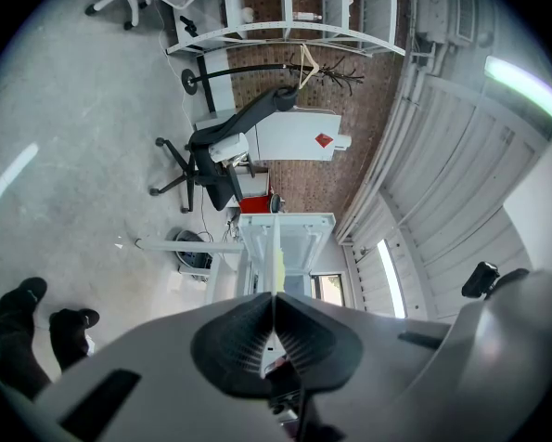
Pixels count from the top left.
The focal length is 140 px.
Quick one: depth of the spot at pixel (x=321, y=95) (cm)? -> 123.6cm.
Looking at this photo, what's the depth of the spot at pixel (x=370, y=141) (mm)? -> 1625mm.
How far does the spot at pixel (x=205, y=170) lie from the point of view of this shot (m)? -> 0.793m.
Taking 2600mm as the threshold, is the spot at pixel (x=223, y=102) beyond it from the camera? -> No.
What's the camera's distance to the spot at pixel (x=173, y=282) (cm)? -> 84.9cm.
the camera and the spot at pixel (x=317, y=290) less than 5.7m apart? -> Yes.
